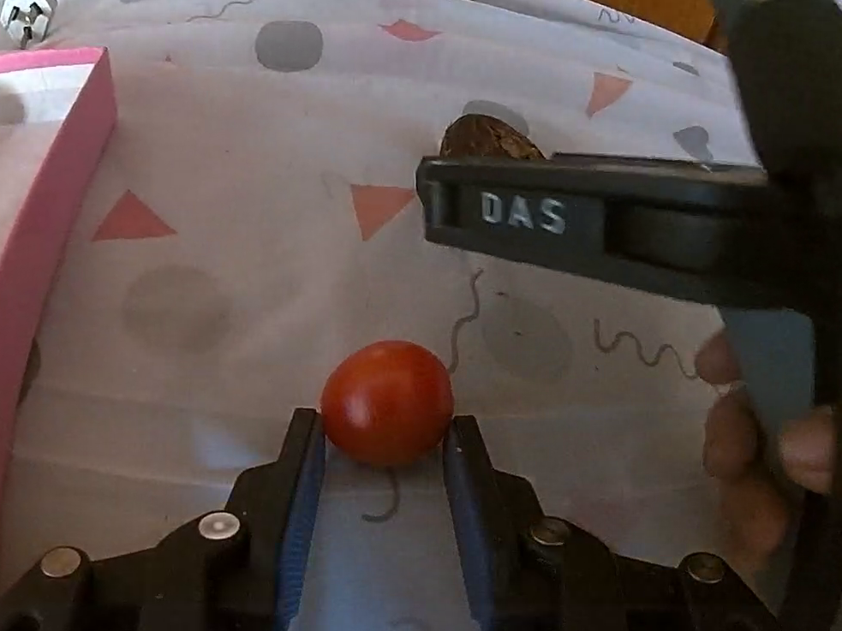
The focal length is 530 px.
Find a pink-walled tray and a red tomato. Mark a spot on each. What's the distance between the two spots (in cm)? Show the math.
Pink-walled tray: at (25, 241), depth ≈ 10.6 cm
Red tomato: at (386, 415), depth ≈ 10.8 cm
Gap in the image plane ≈ 9.5 cm
Depth gap = 10.8 − 10.6 = 0.2 cm
Distance = √(gap in the image plane² + depth gap²) = √(9.5² + 0.2²) = 9.5 cm
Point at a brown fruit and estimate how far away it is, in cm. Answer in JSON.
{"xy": [491, 139], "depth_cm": 18.7}
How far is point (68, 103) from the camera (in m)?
0.167
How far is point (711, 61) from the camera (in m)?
0.362
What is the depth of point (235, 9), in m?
0.260
